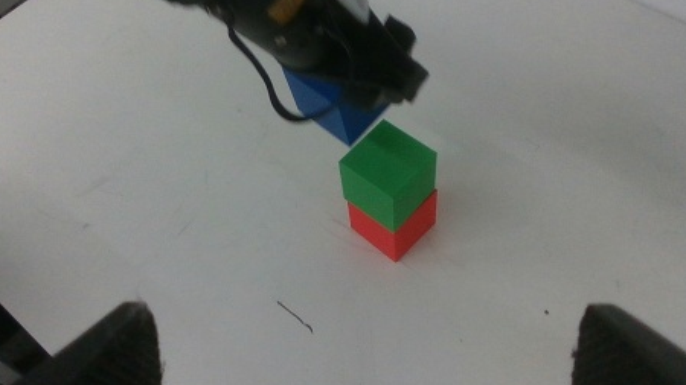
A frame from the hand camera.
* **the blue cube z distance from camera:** 0.406 meters
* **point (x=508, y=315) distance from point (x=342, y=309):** 0.122 meters
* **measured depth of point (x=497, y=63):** 0.654 meters
